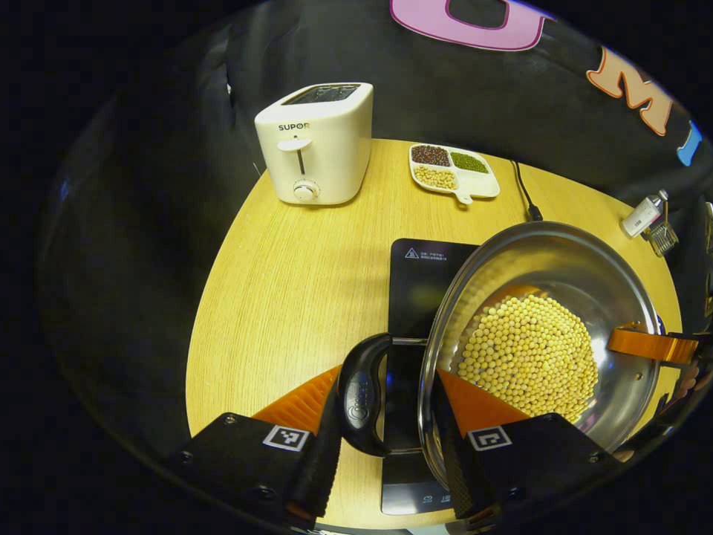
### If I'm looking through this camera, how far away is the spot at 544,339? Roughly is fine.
0.16 meters.

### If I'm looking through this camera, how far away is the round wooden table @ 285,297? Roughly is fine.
0.25 meters.

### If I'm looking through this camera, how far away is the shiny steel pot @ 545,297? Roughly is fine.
0.18 meters.

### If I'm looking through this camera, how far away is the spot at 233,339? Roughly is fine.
0.22 meters.

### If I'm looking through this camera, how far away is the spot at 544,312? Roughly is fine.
0.17 meters.

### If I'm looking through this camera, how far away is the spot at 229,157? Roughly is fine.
0.45 meters.

